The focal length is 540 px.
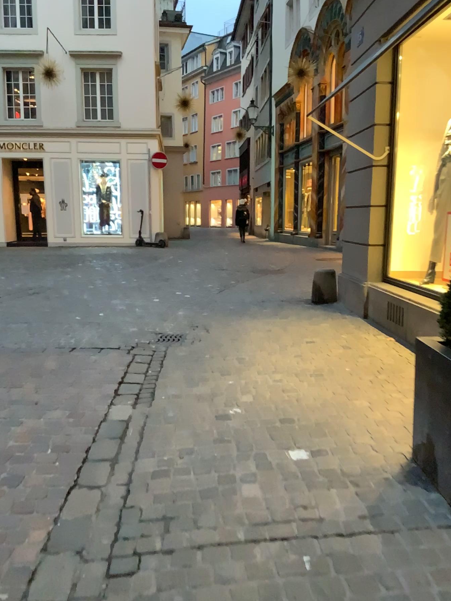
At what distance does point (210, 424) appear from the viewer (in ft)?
10.0

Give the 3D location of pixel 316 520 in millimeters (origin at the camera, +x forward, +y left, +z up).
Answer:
(2100, -354, -854)

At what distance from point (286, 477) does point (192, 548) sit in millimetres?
616

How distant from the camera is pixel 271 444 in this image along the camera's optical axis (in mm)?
2768

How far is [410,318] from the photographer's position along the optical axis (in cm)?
479

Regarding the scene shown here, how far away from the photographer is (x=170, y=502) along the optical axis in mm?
2271

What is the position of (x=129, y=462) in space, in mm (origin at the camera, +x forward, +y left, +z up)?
(2633, 467, -789)

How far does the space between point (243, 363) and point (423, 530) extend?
2.26m

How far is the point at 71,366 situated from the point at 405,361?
257 cm

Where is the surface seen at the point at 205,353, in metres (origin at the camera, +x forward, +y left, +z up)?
(4.46, 0.16, -0.44)

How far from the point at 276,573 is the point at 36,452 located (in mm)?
1444

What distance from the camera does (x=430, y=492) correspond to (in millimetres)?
2276

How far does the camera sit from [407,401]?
3311 mm

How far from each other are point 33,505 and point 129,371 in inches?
71.1

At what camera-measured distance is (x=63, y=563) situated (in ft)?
6.25

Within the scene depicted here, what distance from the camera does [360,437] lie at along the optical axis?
9.25 ft

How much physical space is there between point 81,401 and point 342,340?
236 cm

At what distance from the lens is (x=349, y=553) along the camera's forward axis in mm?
1900
